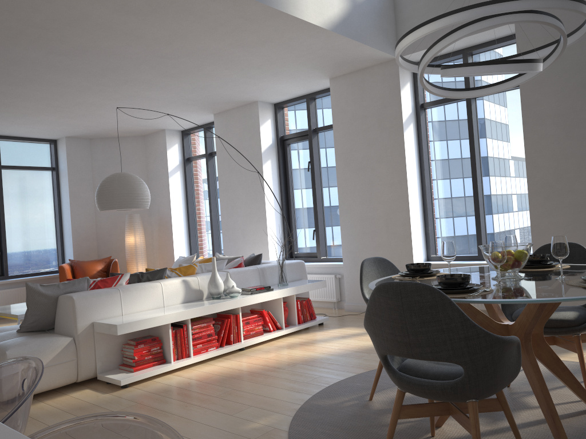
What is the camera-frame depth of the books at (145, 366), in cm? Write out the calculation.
Opposite edges: (119, 367), (165, 362)
True size across the view ≈ 38.5 cm
Apparent size = sqrt((165 - 119)^2 + (367 - 362)^2) = 46 px
Focal length ≈ 510 px
Distance from the camera = focal length * true size / apparent size = 510 * 38.5 / 46 = 426.8 cm
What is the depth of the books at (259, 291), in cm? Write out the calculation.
Opposite edges: (241, 292), (273, 288)
True size across the view ≈ 32.3 cm
Apparent size = sqrt((273 - 241)^2 + (292 - 288)^2) = 32 px
Distance from the camera = focal length * true size / apparent size = 510 * 32.3 / 32 = 514.8 cm
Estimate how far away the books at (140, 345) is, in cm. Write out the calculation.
Opposite edges: (123, 347), (162, 343)
True size across the view ≈ 32.4 cm
Apparent size = sqrt((162 - 123)^2 + (347 - 343)^2) = 39 px
Distance from the camera = focal length * true size / apparent size = 510 * 32.4 / 39 = 423.7 cm
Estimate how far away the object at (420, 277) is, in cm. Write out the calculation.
Opposite edges: (397, 274), (447, 273)
True size across the view ≈ 31.2 cm
Apparent size = sqrt((447 - 397)^2 + (274 - 273)^2) = 50 px
Distance from the camera = focal length * true size / apparent size = 510 * 31.2 / 50 = 318.2 cm
